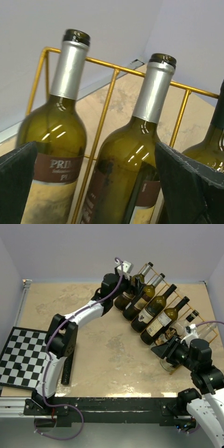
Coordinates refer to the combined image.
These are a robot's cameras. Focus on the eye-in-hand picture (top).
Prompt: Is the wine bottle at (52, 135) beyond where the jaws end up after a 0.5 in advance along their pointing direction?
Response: Yep.

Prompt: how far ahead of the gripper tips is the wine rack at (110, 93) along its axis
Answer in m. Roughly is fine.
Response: 0.09 m.

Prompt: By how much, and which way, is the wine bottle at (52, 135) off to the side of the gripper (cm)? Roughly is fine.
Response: 4 cm to the left.

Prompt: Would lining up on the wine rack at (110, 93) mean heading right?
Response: Yep.

